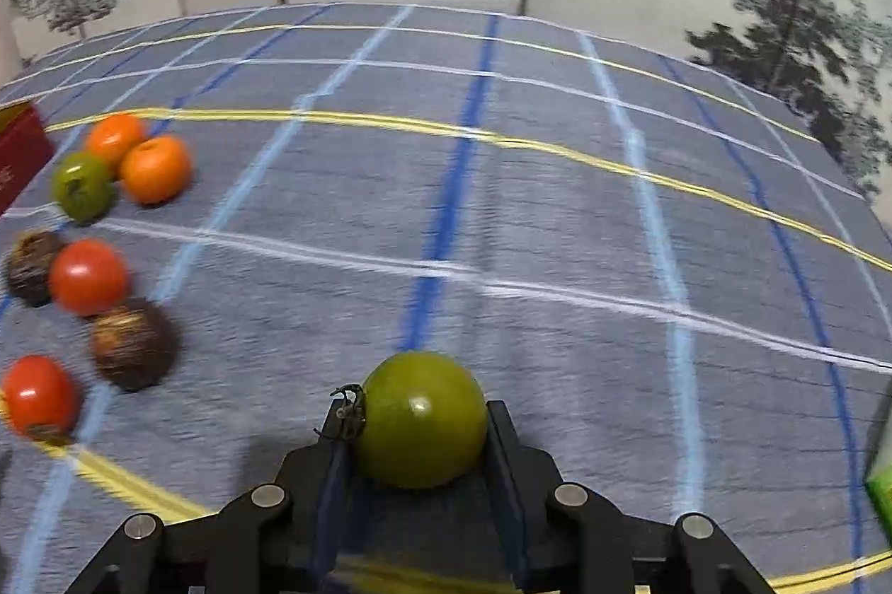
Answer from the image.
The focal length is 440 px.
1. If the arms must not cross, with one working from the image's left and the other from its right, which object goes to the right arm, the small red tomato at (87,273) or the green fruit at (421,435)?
the green fruit
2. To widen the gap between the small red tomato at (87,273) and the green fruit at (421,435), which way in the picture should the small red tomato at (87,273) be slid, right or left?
left
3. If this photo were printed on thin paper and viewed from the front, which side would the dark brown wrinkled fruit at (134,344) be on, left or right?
left
